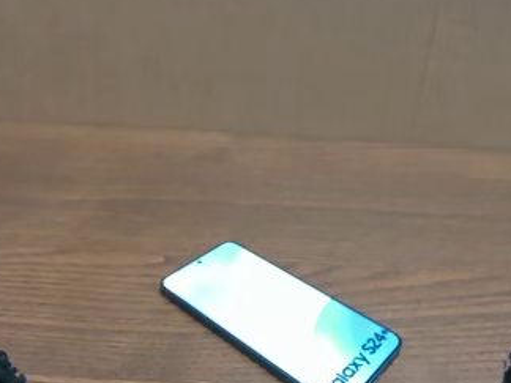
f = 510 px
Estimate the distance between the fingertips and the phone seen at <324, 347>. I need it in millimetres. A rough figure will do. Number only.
238
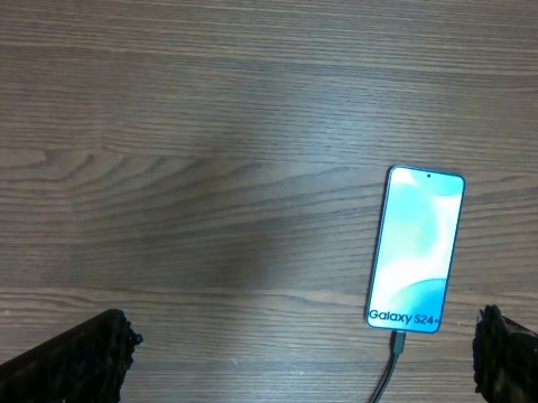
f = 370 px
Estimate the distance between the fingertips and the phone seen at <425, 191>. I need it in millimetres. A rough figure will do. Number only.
275
